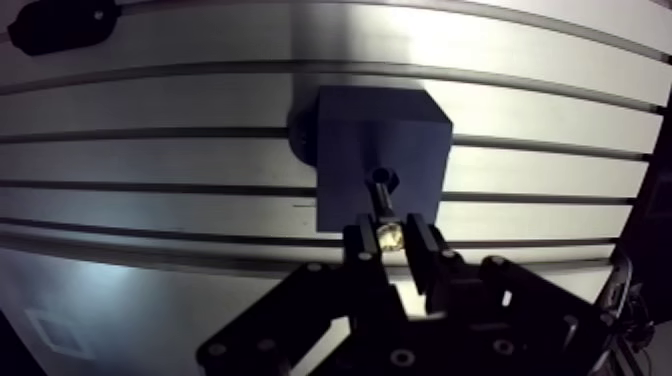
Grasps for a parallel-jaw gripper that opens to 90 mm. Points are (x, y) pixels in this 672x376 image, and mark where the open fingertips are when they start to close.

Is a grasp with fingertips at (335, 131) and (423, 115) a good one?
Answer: No

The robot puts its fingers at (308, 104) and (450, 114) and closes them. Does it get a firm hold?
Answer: Yes

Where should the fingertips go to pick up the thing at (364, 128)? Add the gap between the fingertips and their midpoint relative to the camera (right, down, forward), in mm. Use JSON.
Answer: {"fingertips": [[306, 135], [450, 112]], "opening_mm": 90, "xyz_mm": [35, -41, 228]}

